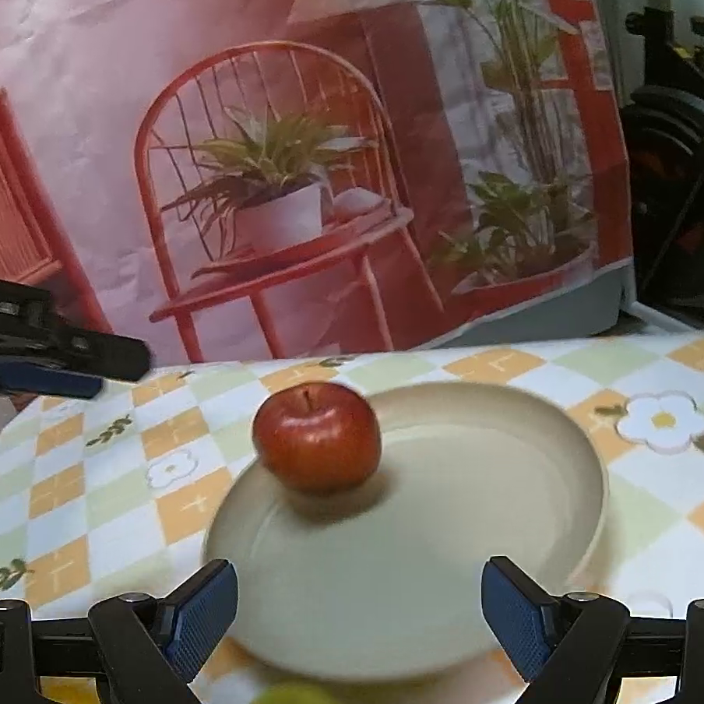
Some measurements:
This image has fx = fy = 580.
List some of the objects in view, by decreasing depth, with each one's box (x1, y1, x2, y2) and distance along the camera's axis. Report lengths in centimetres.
red apple: [252, 382, 382, 495]; 28.7 cm
beige plate: [203, 382, 607, 681]; 26.1 cm

